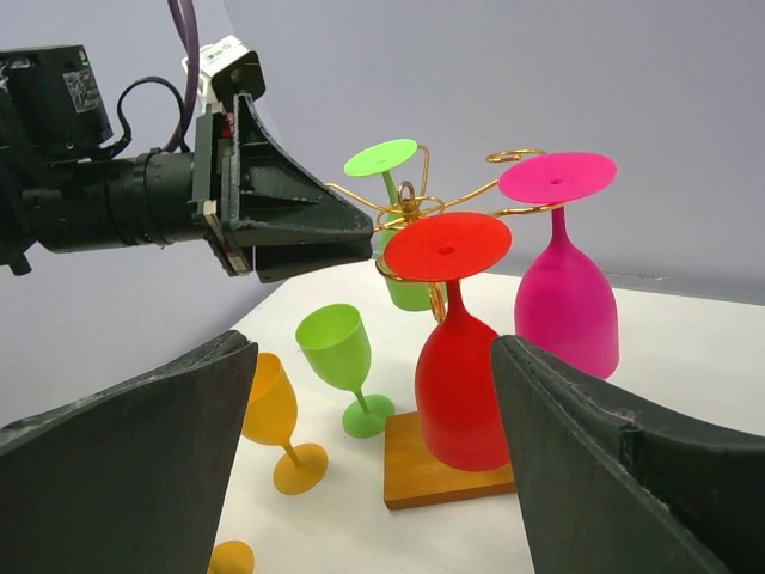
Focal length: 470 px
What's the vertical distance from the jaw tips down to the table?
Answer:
386 mm
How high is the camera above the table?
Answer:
477 mm
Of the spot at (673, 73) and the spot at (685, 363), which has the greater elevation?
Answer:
the spot at (673, 73)
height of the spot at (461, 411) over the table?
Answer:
239 mm
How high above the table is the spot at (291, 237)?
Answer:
375 mm
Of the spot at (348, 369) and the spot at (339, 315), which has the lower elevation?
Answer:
the spot at (348, 369)
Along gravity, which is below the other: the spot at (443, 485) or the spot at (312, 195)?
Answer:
the spot at (443, 485)
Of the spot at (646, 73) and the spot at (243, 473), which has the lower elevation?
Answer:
the spot at (243, 473)
